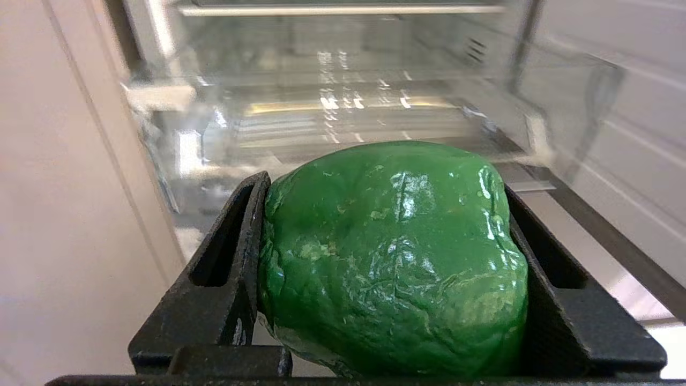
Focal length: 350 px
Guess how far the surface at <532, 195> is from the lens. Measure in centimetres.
Close to 35.1 centimetres.

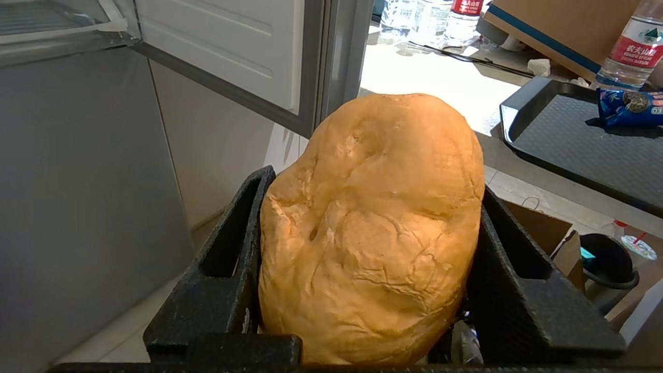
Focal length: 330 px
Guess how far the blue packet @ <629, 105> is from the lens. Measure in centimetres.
Close to 42.4 centimetres.

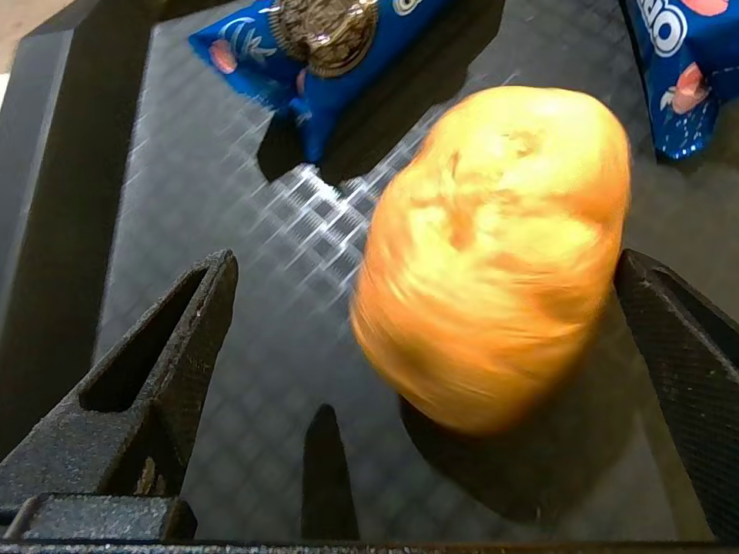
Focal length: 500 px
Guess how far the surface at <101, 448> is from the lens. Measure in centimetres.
Close to 7.0 centimetres.

